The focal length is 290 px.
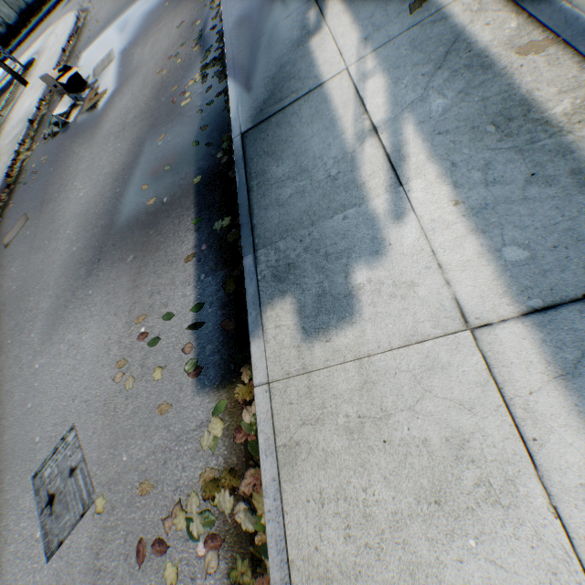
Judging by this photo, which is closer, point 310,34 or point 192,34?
point 310,34

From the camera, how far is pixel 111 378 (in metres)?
3.22

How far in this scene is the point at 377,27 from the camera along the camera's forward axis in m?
3.09

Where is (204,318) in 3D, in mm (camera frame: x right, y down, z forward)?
(-882, 261, 2926)

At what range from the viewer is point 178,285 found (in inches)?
130

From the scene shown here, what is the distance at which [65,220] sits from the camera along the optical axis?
551 centimetres

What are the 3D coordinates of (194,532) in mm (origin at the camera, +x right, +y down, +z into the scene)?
(-718, 1754, 2139)

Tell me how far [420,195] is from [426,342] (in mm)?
1084

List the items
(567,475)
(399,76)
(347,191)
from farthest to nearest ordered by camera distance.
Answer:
(399,76)
(347,191)
(567,475)

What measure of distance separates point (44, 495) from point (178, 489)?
185 cm

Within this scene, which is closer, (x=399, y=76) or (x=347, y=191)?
(x=347, y=191)

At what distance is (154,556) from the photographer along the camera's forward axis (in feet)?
7.31

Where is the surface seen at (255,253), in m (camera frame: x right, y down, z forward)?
(-0.34, -0.35, 2.66)

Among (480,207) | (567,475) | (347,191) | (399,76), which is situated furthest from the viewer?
(399,76)

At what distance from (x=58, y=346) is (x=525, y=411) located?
16.4ft

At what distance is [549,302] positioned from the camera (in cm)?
155

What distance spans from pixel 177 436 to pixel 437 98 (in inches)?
141

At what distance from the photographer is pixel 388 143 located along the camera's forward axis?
2.45 meters

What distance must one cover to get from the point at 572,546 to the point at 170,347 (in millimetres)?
3031

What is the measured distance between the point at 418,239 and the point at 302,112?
81.3 inches

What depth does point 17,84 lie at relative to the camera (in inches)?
548

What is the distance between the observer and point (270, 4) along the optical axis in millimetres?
4512
